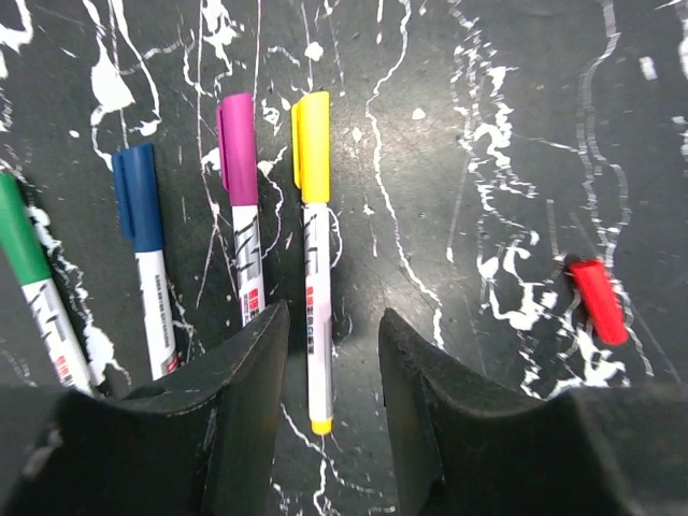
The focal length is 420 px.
Check which is nearer my gripper tips — the purple-capped pen at (234, 110) or the red cap at (591, 278).
=> The purple-capped pen.
Depth of the green-capped pen at (27, 260) from the viewer?
=> About 0.161 meters.
How much does the wrist need to advance for the fingertips to be even with the blue-capped pen at (132, 163)?
=> About 0.047 meters.
Along the gripper's pointing direction, would the yellow pen at (309, 112) lie beyond a 0.095 meters advance?
=> No.
What is the lateral distance, with direction, from the gripper tips to the yellow pen at (309, 112)?
=> Left by 0.009 meters.
So is the green-capped pen at (27, 260) left of the fingers, or right of them?
=> Left.
